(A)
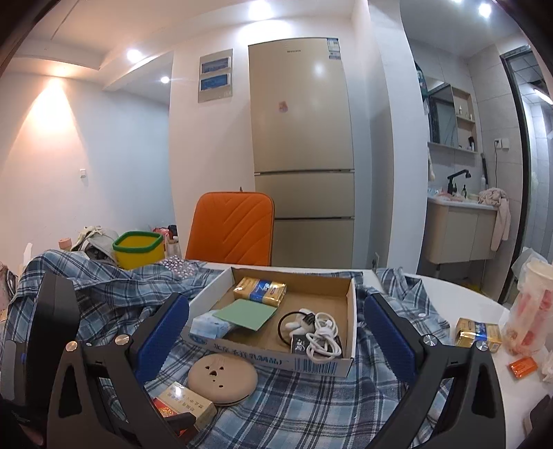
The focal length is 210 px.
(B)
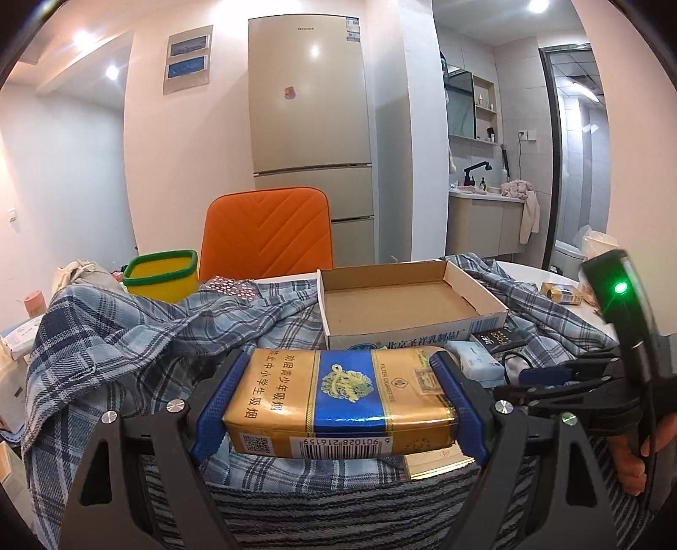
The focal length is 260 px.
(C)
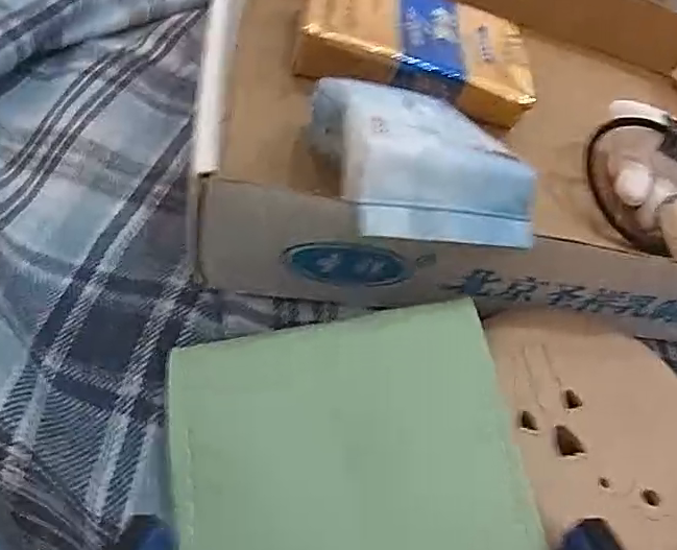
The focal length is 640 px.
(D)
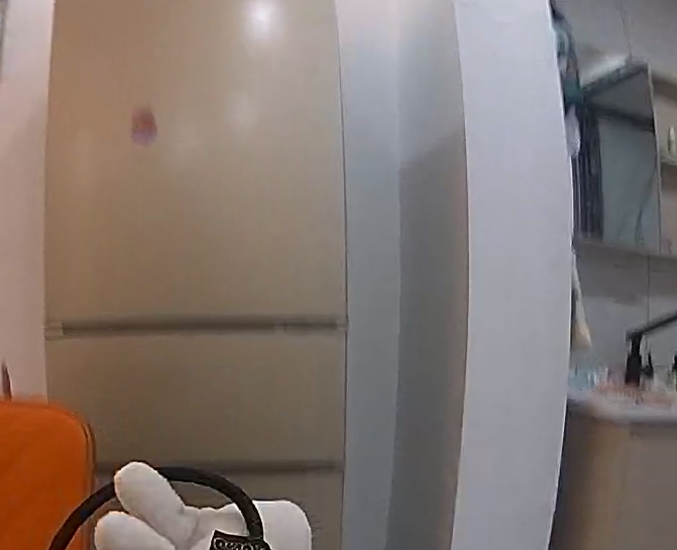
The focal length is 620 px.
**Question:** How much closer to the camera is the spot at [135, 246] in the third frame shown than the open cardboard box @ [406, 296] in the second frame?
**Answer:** 25.0 cm

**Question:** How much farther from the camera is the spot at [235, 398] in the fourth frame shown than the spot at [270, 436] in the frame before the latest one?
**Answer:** 89.5 cm

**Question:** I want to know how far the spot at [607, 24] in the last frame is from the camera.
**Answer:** about 181.9 cm

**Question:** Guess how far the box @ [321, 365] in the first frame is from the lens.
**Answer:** about 20.4 cm

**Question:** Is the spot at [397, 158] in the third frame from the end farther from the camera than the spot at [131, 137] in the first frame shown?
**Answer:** nope

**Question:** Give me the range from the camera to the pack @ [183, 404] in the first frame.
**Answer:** about 14.3 cm

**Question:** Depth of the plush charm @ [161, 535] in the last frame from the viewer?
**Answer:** about 11.8 cm

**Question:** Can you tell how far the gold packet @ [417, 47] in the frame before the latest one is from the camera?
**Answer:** about 21.7 cm

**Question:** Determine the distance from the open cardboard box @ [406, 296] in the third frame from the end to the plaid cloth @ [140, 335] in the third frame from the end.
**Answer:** about 37.4 cm

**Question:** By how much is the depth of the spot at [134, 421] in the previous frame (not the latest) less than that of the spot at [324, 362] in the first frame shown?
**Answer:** 4.9 cm

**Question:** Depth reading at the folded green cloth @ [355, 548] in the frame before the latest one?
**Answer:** about 10.8 cm

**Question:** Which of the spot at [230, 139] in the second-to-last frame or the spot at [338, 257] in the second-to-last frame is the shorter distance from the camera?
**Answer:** the spot at [338, 257] in the second-to-last frame

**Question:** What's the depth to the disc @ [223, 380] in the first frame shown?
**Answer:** about 19.0 cm

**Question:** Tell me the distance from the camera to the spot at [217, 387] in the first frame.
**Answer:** about 17.7 cm

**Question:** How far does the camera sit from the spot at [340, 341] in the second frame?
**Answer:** about 27.3 cm

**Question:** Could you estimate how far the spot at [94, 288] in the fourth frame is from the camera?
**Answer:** about 98.8 cm

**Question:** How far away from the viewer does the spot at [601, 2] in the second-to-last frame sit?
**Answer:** about 28.0 cm

